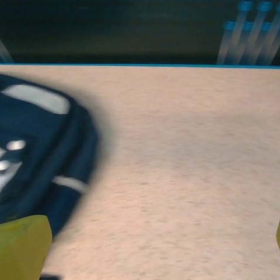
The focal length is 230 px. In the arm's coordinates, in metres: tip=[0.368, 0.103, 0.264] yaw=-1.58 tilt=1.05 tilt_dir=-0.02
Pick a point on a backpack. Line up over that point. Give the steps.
Backpack: at (26, 158)
Spot straight below the gripper: (161, 274)
Offset right in the picture ≈ -0.184 m
Offset up in the picture ≈ 0.132 m
Picture right, in the arm's axes = (cos(yaw), sin(yaw)) = (cos(-1.58), sin(-1.58)) = (-0.009, -1.000)
Picture up, in the arm's axes = (-sin(yaw), cos(yaw)) = (1.000, -0.009)
Move = offset right × picture right + offset up × picture up = -0.184 × (-0.009, -1.000) + 0.132 × (1.000, -0.009) = (0.134, 0.183) m
Target = tip + move = (0.368, 0.103) + (0.134, 0.183) = (0.502, 0.286) m
Length of the move = √(0.134² + 0.183²) = 0.227 m
Lined up before moving (within 0.02 m)? 0.227 ≥ 0.02, so no
